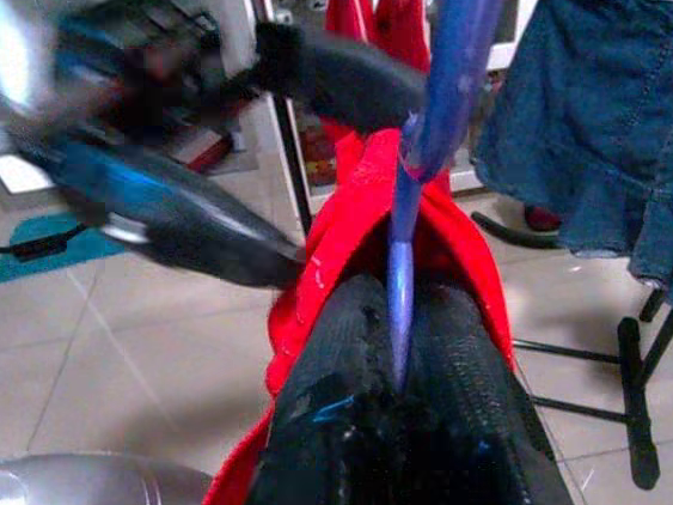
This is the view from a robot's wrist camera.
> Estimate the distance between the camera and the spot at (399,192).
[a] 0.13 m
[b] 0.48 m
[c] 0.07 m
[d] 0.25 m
c
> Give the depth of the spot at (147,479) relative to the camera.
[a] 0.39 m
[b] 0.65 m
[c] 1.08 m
a
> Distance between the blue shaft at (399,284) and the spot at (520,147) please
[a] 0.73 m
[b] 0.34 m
a
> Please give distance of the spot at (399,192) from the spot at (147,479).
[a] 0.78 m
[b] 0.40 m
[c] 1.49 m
b
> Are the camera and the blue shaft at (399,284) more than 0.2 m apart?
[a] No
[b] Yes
a
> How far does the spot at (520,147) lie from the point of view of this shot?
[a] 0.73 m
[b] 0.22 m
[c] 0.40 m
a
